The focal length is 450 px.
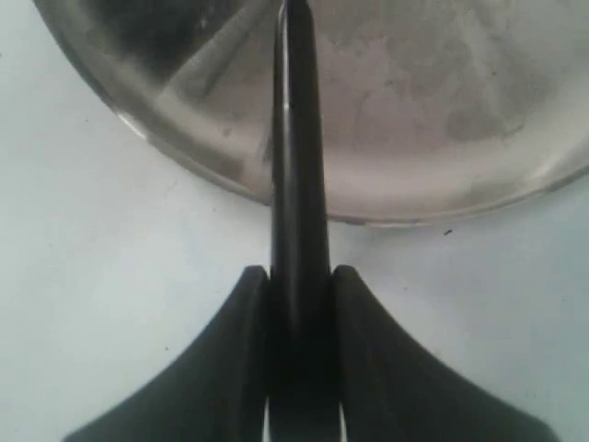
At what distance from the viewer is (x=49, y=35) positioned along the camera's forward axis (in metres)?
0.169

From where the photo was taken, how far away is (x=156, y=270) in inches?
6.44

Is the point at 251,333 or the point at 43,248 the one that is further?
the point at 43,248

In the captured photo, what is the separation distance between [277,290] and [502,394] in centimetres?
10.6

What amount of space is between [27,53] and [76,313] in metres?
0.096

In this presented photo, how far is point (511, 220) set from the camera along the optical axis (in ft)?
0.547

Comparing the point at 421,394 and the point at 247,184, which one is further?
the point at 247,184

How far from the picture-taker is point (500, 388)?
0.163 metres

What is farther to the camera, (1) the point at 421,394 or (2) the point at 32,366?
(2) the point at 32,366

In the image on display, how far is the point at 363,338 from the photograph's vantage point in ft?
0.270

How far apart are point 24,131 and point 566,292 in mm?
205

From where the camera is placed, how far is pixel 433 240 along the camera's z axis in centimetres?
16.5

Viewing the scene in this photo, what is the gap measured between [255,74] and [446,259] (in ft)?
0.318

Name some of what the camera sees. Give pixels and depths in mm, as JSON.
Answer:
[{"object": "knife", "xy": [296, 184], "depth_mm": 116}]

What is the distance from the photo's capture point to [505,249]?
0.166 meters

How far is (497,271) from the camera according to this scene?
16.5 cm

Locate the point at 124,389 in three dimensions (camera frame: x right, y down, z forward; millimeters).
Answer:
(-59, 66, 161)

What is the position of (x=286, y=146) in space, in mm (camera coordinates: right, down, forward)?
(-2, -15, 120)
